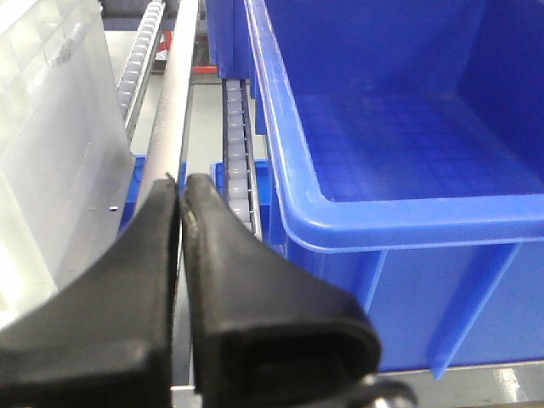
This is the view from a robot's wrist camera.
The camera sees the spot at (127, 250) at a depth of 81 mm.
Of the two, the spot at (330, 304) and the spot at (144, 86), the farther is the spot at (144, 86).
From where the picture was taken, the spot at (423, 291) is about 215 mm away.
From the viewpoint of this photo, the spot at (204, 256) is 78 mm away.
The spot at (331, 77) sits 581 mm from the camera.
